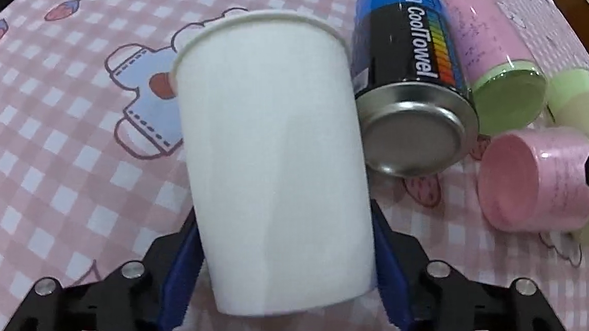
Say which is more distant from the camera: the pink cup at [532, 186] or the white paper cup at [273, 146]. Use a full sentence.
Checking the pink cup at [532, 186] against the white paper cup at [273, 146], the farther from the camera turns out to be the pink cup.
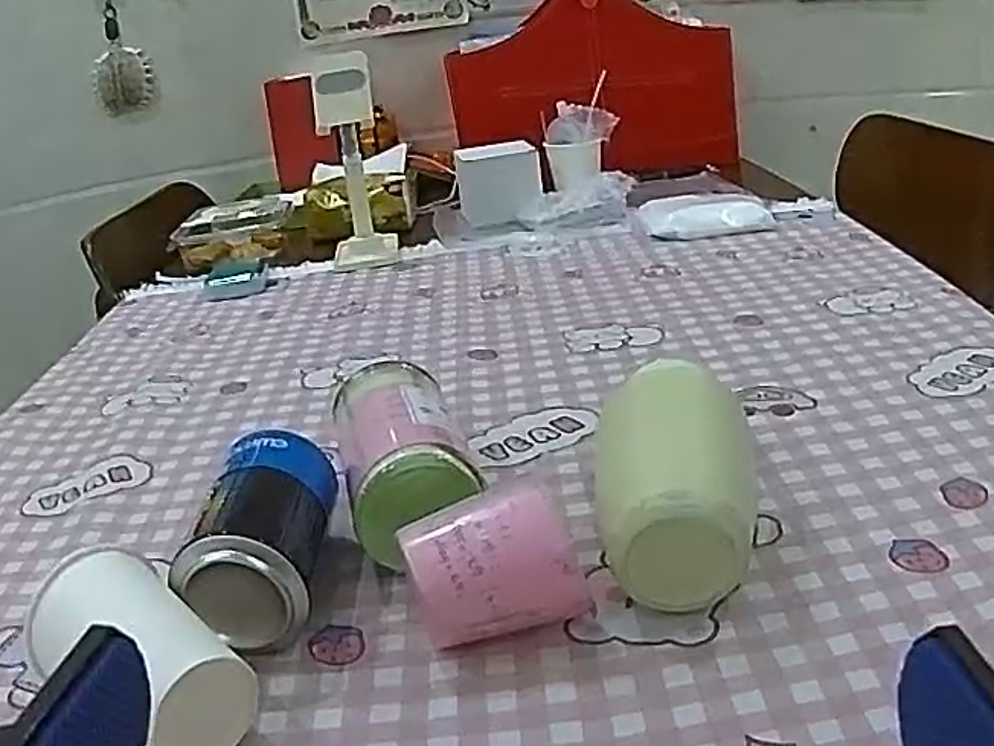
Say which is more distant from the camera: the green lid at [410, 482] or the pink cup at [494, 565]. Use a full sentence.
Checking the green lid at [410, 482] against the pink cup at [494, 565], the farther from the camera turns out to be the green lid.
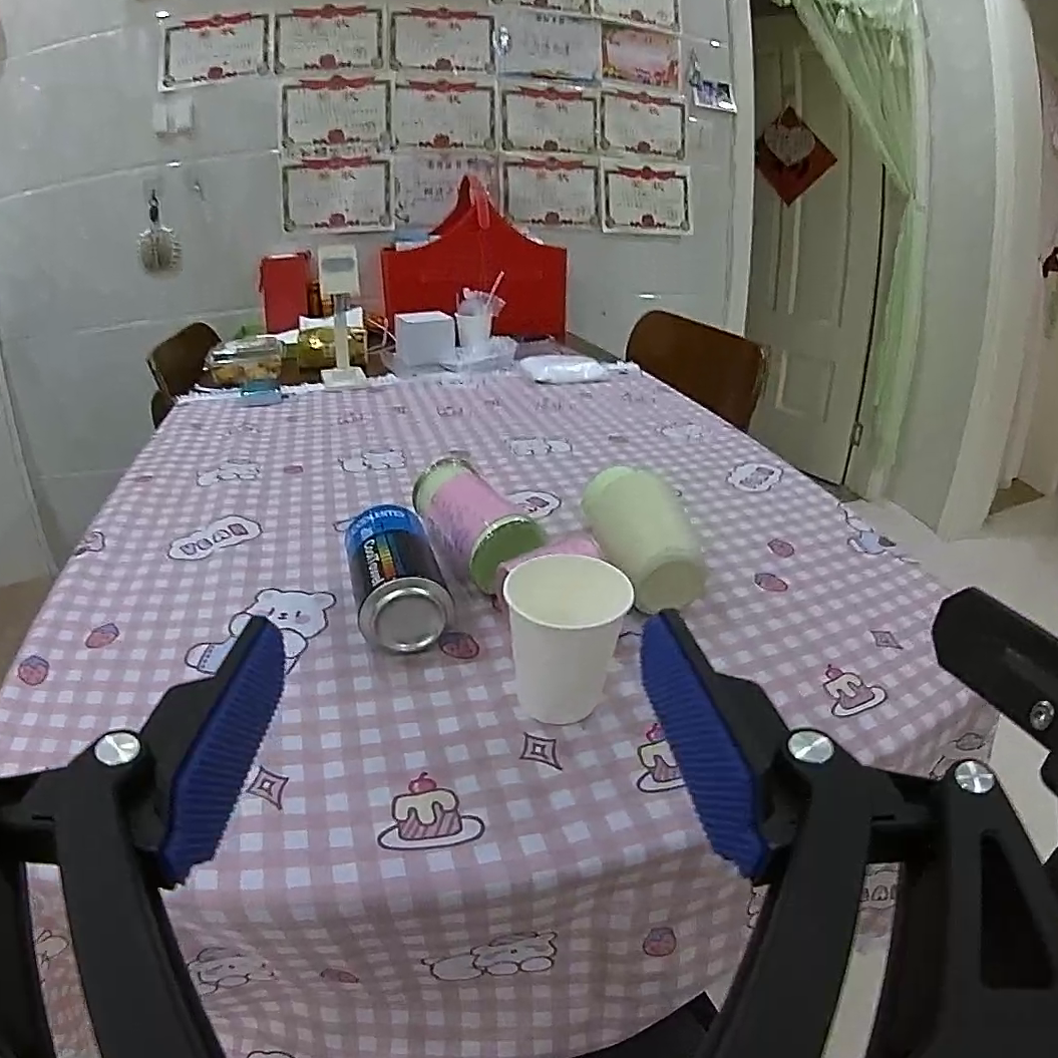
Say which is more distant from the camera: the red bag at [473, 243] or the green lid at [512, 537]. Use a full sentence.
Checking the red bag at [473, 243] against the green lid at [512, 537], the farther from the camera turns out to be the red bag.
